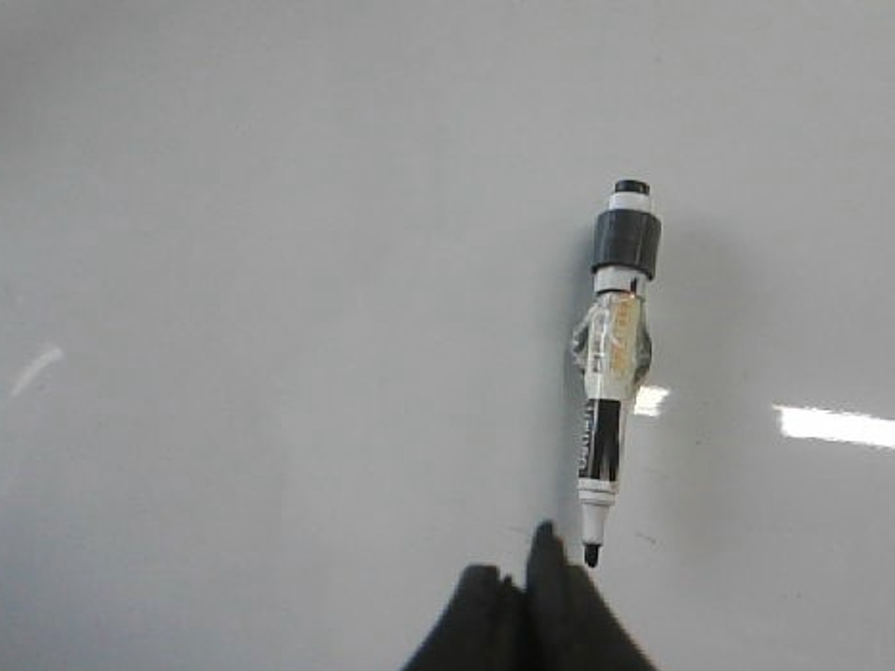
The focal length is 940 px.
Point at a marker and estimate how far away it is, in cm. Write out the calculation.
Pixel: (614, 367)
Endpoints: (596, 565), (623, 180)
Span in pixels = sqrt((623 - 596)^2 + (565 - 180)^2) = 386 px
Actual span ≈ 13.8 cm
Distance = focal length * actual span / span in pixels = 940 * 13.8 / 386 = 33.6 cm
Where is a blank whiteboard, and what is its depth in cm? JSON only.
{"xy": [204, 384], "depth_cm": 36.0}
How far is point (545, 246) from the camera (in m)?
0.363
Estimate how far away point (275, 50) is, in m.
0.371
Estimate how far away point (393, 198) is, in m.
0.365
